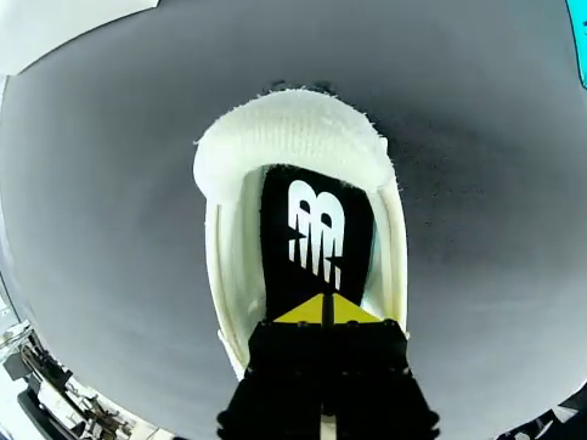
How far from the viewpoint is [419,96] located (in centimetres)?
13.5

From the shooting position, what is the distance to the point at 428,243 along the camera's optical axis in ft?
0.537

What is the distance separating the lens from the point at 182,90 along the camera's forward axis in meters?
0.153

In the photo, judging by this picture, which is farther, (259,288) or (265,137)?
(259,288)

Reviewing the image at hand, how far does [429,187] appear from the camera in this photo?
0.152 meters

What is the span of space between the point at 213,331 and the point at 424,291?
0.608 ft

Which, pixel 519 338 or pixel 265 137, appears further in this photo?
pixel 519 338

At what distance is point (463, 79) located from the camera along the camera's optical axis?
0.126 meters

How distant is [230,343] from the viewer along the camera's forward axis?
0.113 m

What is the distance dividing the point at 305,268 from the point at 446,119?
131 millimetres

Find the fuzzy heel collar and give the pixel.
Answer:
(288, 133)

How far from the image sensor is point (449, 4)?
108mm

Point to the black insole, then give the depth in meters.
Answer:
[317, 229], 0.128 meters

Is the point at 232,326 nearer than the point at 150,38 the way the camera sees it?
Yes

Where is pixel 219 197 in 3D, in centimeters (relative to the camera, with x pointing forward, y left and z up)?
(9.8, 3.0, 0.9)

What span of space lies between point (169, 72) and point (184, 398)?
37.8 cm

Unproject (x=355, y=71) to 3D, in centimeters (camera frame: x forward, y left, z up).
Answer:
(13.7, -3.6, 9.3)

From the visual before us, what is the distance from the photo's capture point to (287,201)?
131 mm

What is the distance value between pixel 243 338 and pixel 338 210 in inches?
3.14
